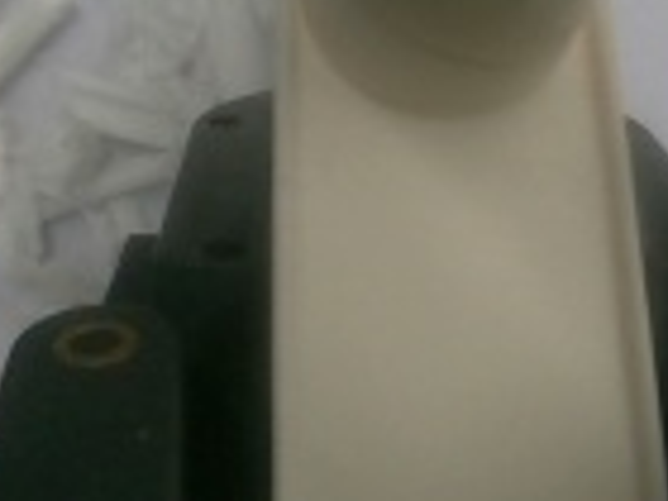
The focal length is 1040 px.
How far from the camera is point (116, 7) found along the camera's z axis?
0.559 feet

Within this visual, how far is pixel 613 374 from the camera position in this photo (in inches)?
3.06

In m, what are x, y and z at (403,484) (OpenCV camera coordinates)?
(0.005, 0.016, 0.074)

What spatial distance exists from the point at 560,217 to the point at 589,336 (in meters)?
0.010

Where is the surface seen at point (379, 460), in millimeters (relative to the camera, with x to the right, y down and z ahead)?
(3, 15, 75)

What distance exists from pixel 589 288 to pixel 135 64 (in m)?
0.107

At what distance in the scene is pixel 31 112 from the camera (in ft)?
0.519

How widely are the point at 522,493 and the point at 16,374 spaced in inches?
1.40

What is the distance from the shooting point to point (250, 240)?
0.086m

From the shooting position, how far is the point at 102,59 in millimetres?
166

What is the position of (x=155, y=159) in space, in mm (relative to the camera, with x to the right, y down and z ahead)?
(-28, -14, 162)

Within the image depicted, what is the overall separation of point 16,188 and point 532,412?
0.330 feet

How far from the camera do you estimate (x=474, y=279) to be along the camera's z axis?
81mm

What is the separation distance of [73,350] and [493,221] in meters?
0.034

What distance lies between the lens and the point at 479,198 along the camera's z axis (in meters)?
0.084

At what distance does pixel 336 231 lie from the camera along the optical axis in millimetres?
83

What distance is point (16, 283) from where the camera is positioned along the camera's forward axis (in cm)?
14.9

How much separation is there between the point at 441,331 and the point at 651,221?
2.3 centimetres
